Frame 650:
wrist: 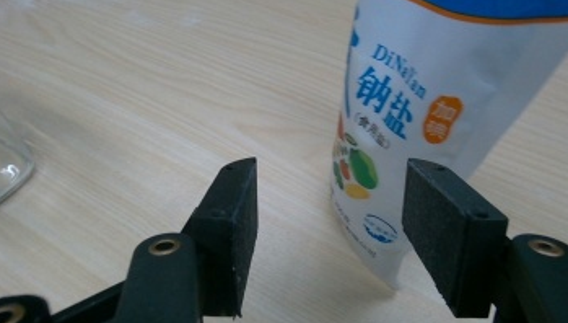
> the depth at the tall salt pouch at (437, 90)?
I'd estimate 10.7 cm.
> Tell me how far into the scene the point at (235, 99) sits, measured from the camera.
Close to 28.7 cm.
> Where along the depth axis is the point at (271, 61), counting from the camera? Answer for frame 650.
32.3 cm, roughly.
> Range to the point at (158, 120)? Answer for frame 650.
I'd estimate 26.8 cm.
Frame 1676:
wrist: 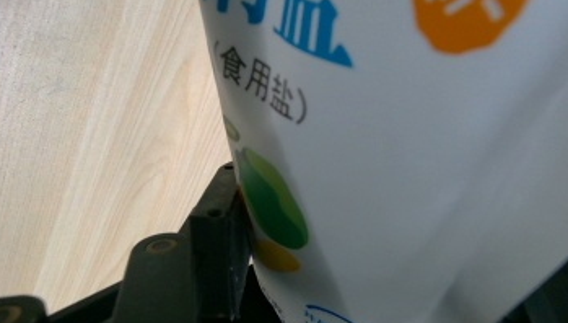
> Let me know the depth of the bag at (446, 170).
Roughly 5.3 cm from the viewpoint.
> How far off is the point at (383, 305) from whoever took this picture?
Close to 7.2 cm.
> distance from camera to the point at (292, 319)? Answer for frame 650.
Estimated at 18.0 cm.
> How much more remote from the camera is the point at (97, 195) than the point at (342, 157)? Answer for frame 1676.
16.7 cm farther.
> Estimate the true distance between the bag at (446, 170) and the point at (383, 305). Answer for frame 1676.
I'd say 3.4 cm.
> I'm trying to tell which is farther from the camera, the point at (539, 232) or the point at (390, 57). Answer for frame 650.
That would be the point at (539, 232).
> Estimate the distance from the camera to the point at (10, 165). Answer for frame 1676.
The camera is 17.5 cm from the point at (10, 165).
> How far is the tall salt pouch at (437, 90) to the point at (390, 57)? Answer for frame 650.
Close to 2.2 cm.
